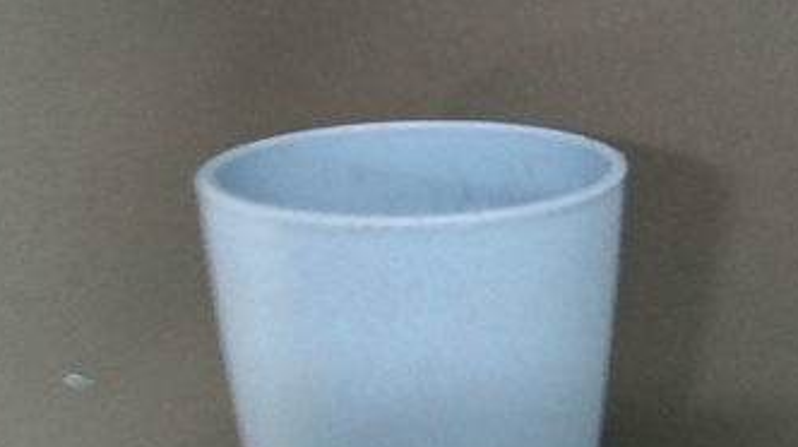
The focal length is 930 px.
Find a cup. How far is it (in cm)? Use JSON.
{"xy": [417, 272], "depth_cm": 14.6}
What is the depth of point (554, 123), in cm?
20.8
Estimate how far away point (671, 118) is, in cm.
20.1
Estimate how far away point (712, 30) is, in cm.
19.6
